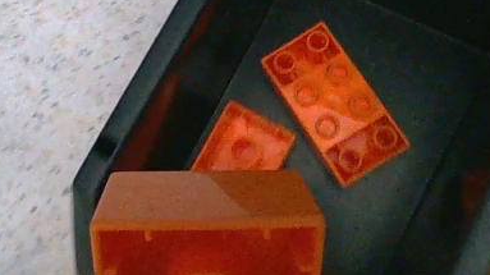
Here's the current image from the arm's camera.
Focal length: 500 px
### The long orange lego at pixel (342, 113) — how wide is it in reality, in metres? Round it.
about 0.03 m

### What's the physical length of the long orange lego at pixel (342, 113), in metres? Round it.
about 0.06 m

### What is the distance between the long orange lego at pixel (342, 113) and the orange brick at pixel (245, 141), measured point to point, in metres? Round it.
about 0.04 m

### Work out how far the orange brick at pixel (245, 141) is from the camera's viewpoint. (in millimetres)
about 209 mm

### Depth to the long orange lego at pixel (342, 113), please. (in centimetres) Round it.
about 20 cm

